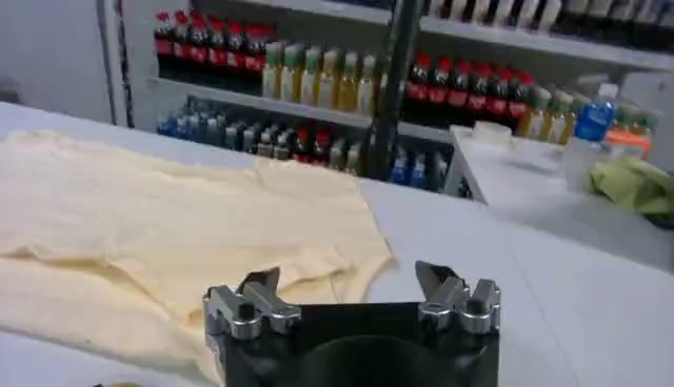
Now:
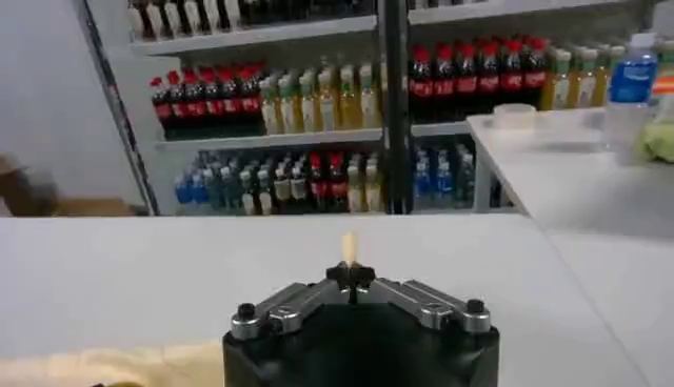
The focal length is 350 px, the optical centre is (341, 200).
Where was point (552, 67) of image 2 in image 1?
[532, 102]
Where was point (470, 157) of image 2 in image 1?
[444, 164]
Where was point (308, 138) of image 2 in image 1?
[301, 110]
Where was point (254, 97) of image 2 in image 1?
[258, 57]
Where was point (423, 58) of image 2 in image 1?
[424, 64]
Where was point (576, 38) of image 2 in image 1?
[559, 83]
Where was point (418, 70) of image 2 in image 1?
[417, 74]
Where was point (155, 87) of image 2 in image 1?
[160, 21]
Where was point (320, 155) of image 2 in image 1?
[308, 130]
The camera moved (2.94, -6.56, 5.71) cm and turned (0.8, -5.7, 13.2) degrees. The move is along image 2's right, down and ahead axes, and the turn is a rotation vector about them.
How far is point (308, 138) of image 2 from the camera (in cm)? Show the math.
Same point in image 1: (301, 110)
Lens distortion: small
Without the rotation = (301, 110) rotated by (-0.8, 5.7, -13.2) degrees = (317, 123)
Shift in y = 123 − 138 = -15 px
Pixels from centre = 123 − 200 = -77 px
Depth = (focal length × move down − pixels from centre × move ahead) ÷ shift = (350 × (-6.56) − (-77) × 5.71) ÷ (-15) = (-2296 − (-439.67)) ÷ (-15) = -1856.33 ÷ (-15) = 123.8 cm
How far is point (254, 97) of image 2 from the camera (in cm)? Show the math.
Same point in image 1: (258, 57)
Lens distortion: small
Without the rotation = (258, 57) rotated by (-0.8, 5.7, -13.2) degrees = (265, 84)
Shift in y = 84 − 97 = -13 px
Pixels from centre = 84 − 200 = -116 px
Depth = (focal length × move down − pixels from centre × move ahead) ÷ shift = (350 × (-6.56) − (-116) × 5.71) ÷ (-13) = (-2296 − (-662.36)) ÷ (-13) = -1633.64 ÷ (-13) = 125.7 cm
